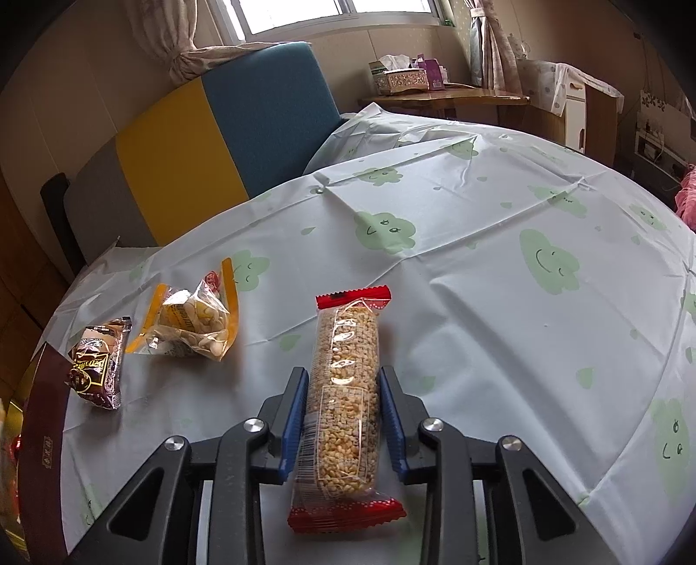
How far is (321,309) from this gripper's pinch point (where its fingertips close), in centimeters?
3.7

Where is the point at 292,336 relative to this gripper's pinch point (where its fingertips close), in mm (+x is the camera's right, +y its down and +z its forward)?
(-31, -17, 31)

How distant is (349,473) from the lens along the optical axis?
0.264 ft

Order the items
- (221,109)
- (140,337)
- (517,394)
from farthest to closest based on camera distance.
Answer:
1. (221,109)
2. (140,337)
3. (517,394)

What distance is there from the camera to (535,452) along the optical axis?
0.251ft

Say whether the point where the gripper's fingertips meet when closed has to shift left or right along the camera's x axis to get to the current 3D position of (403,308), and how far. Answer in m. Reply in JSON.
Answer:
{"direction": "right", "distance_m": 0.035}

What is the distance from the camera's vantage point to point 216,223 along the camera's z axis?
0.321 m

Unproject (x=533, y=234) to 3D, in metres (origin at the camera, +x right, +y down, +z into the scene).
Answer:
(0.148, -0.053, 0.160)

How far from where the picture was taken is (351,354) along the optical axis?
0.114 meters

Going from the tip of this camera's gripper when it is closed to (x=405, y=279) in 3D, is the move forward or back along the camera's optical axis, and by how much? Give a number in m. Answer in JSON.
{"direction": "forward", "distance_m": 0.036}

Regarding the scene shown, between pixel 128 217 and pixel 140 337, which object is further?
pixel 128 217

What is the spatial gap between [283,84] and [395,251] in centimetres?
81.9

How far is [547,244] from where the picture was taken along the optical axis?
0.492 ft

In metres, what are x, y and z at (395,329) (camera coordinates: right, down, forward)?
(0.030, 0.014, 0.143)

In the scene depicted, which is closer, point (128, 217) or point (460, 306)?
point (460, 306)

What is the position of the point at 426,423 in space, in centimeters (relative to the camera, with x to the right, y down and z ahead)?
(2.8, 4.0, 7.9)

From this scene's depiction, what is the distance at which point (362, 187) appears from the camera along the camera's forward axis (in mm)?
271

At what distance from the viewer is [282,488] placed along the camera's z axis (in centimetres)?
9.8

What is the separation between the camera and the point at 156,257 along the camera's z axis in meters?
0.320

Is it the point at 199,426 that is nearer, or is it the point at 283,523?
the point at 283,523

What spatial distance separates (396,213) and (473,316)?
4.87 inches

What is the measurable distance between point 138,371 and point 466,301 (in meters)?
0.254

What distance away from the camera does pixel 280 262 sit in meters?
0.215

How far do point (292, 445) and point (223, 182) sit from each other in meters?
0.873

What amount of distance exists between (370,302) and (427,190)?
0.164 m

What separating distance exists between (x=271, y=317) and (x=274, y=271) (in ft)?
0.161

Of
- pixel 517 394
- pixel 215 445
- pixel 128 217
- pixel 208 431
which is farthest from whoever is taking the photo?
pixel 128 217
